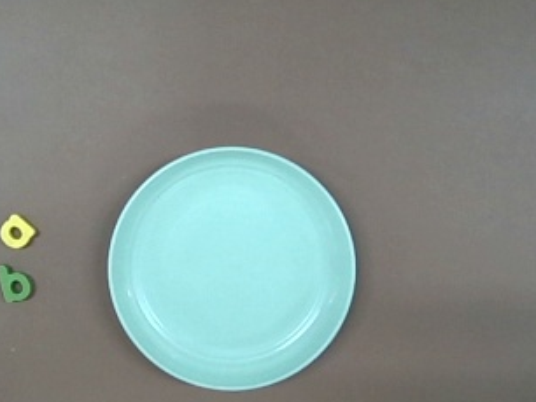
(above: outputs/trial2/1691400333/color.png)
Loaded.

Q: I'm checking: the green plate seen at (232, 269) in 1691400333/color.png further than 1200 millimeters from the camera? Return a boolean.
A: false
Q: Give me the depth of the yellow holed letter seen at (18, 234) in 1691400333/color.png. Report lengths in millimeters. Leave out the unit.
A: 559
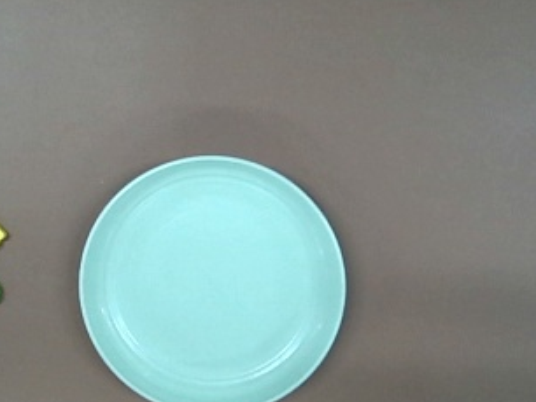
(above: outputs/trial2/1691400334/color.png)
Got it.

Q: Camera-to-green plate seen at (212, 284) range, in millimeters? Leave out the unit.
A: 521
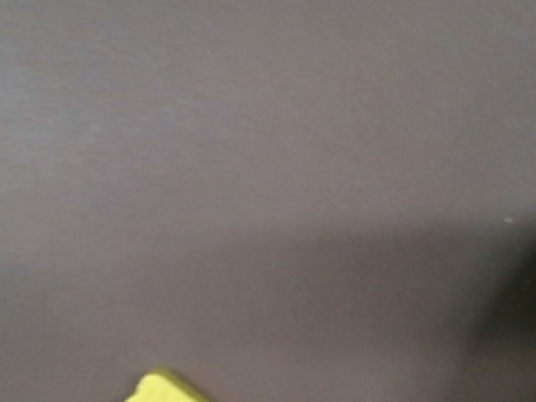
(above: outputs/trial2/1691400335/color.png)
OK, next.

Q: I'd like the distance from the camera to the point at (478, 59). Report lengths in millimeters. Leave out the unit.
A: 169
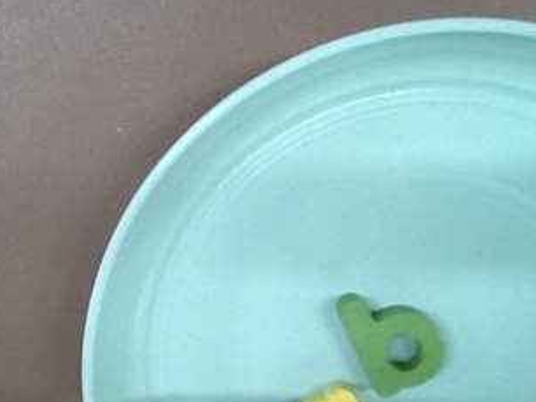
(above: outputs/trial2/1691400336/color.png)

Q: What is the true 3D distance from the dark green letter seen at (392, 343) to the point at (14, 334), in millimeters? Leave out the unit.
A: 120
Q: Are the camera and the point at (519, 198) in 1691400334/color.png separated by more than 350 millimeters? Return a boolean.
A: true
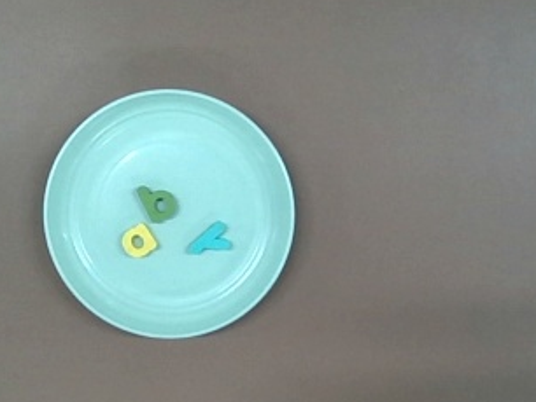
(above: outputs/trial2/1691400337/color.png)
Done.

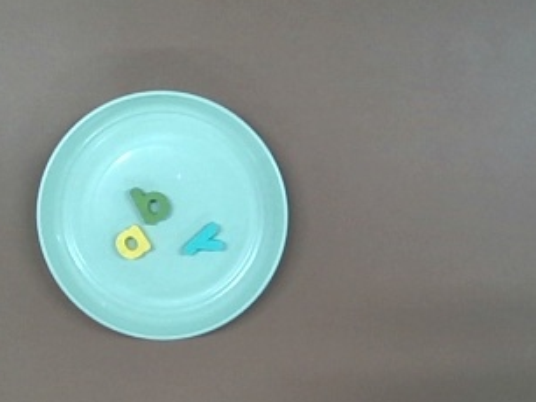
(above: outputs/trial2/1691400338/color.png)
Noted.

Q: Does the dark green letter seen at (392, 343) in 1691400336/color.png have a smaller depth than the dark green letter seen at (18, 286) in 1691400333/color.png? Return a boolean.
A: true
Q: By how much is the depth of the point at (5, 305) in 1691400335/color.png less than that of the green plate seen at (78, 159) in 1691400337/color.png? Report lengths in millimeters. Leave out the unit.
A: 355
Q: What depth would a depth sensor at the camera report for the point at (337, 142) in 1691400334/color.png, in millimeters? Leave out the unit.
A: 521
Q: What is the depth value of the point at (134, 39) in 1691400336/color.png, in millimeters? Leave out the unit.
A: 199
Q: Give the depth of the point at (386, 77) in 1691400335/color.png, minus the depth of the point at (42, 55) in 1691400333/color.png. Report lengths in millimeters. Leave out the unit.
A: -381
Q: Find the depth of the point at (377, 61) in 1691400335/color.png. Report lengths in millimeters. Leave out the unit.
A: 171
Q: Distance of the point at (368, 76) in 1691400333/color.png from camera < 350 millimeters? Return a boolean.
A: false
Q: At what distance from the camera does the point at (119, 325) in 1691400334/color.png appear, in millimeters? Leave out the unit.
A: 516
